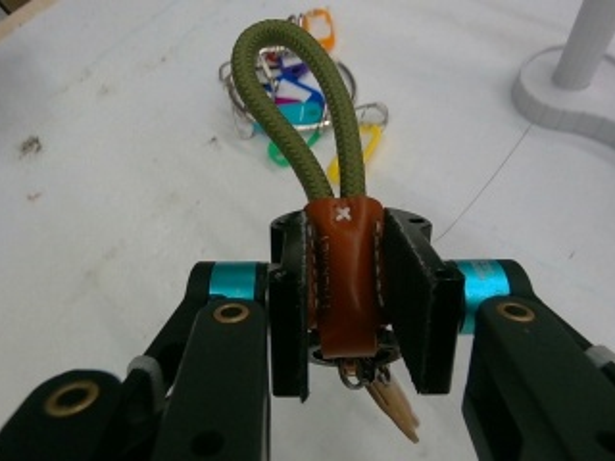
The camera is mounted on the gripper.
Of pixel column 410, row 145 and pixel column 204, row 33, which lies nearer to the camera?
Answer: Pixel column 410, row 145 is the nearer one.
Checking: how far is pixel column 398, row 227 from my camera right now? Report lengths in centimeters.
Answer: 9.3 cm, roughly.
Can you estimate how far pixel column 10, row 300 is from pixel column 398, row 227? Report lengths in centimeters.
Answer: About 26.4 cm, straight-line.
